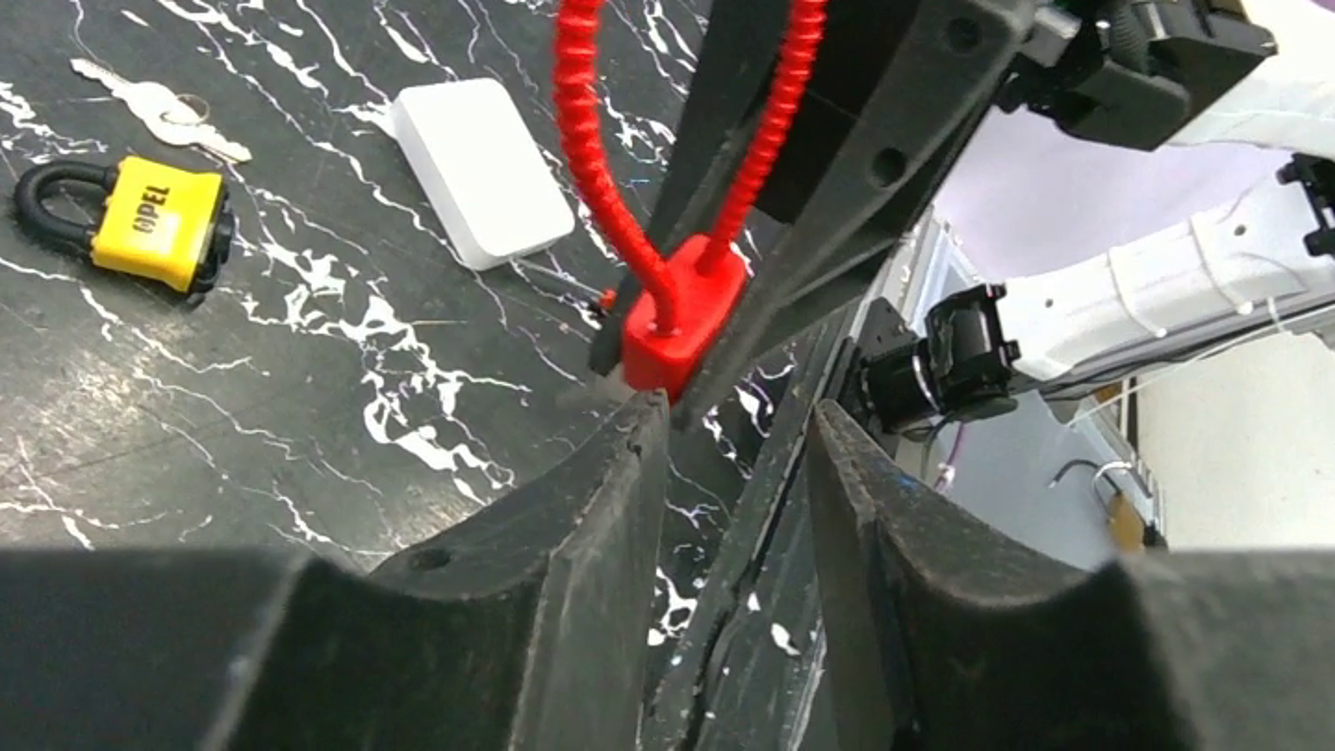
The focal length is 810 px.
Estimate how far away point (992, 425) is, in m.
0.804
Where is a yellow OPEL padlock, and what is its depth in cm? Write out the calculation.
Position in the image: (162, 236)
Edge pixels: (109, 268), (139, 157)
Apparent span = sqrt((139 - 109)^2 + (268 - 157)^2) = 115 px
Actual span: about 4.7 cm
Depth = focal length * actual span / apparent span = 810 * 4.7 / 115 = 33.1 cm
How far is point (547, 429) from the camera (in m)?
0.443
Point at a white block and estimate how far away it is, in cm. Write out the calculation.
Position in the image: (501, 204)
Edge pixels: (436, 83), (526, 254)
Apparent span = sqrt((526 - 436)^2 + (254 - 83)^2) = 193 px
Actual span: about 10.7 cm
Depth = focal length * actual span / apparent span = 810 * 10.7 / 193 = 44.9 cm
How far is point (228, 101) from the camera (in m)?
0.382
